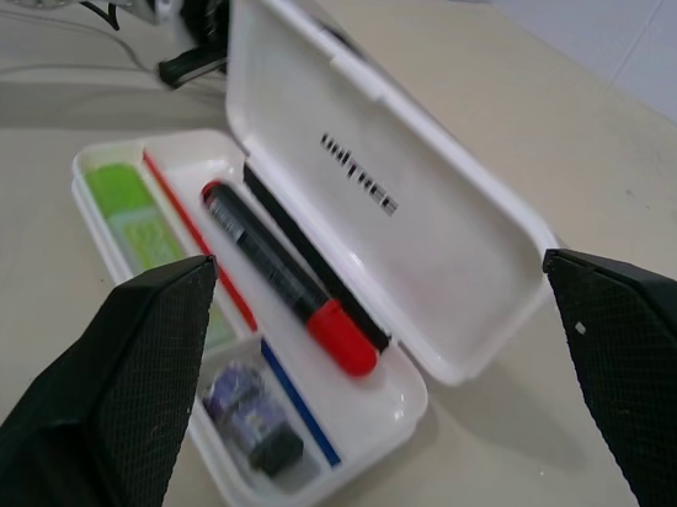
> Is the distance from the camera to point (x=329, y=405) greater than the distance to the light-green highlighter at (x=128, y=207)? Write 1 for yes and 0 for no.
0
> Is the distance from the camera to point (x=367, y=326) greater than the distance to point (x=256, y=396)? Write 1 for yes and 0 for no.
1
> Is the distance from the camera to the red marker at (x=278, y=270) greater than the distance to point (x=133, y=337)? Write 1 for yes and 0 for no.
1
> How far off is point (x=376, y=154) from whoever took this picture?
approx. 0.229 m
